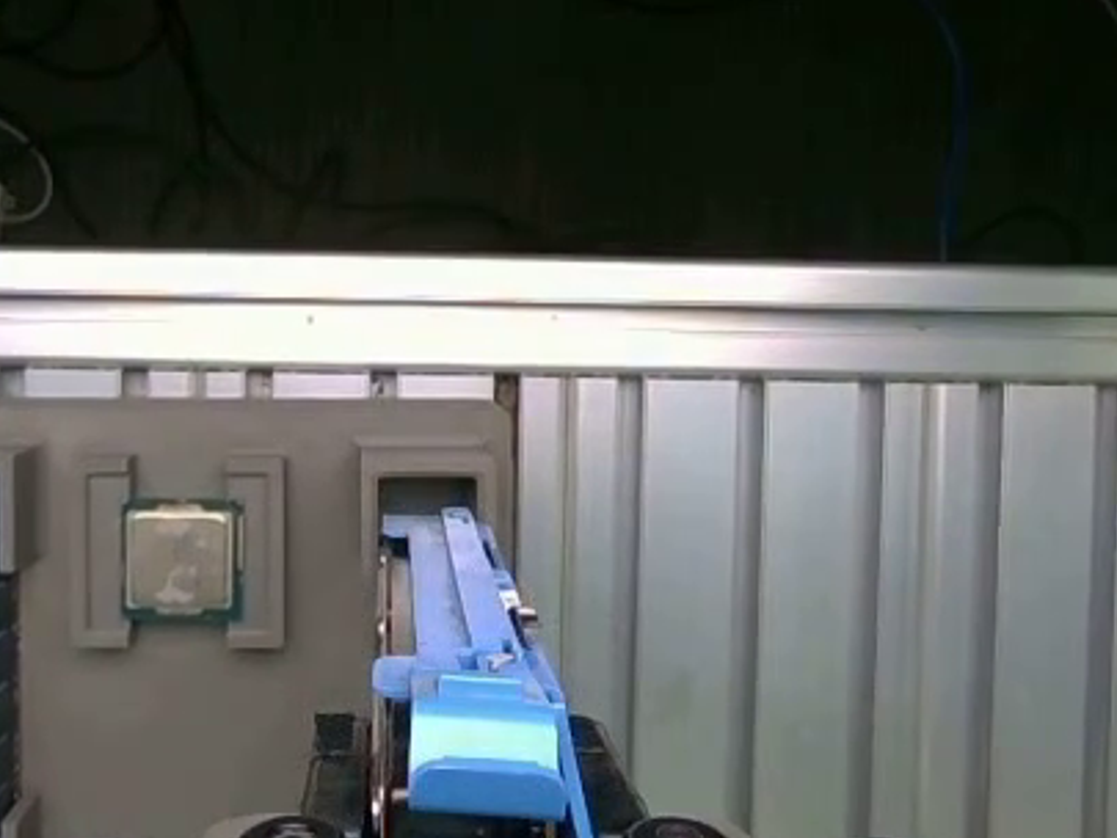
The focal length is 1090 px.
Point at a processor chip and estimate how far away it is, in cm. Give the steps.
Pixel: (180, 547)
Edges: (182, 503), (182, 618)
Span in pixels = 618 − 503 = 115 px
Actual span ≈ 3.5 cm
Distance from the camera = focal length × actual span / span in pixels = 1090 × 3.5 / 115 = 33.2 cm
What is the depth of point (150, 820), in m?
0.344
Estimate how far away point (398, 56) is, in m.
1.174
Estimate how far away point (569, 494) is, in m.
0.354
